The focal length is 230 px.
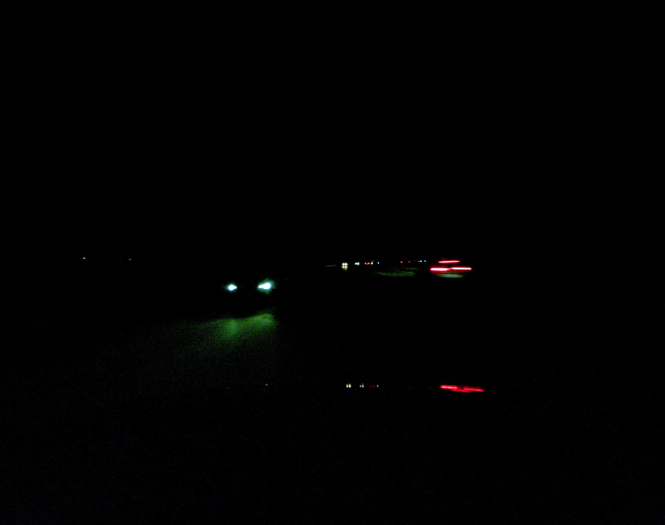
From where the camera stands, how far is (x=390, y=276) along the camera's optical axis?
807 inches

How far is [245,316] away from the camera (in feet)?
25.3

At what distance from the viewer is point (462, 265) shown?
12.0 m

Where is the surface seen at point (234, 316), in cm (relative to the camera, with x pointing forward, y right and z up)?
(764, -324, -169)

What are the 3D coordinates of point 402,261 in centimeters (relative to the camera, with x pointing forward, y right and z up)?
(3363, 985, 57)

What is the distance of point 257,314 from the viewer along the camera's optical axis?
25.8ft

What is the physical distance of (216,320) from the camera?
7216 millimetres

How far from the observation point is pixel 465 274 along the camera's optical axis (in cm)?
1187

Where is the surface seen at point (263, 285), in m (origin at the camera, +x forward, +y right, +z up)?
(9.25, -2.79, -0.81)

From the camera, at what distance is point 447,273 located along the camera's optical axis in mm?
12360

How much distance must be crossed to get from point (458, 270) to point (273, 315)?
9485 millimetres

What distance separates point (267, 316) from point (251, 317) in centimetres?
53

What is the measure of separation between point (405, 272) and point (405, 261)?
838 cm

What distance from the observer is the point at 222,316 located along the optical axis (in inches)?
305

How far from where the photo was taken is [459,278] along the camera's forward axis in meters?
11.9
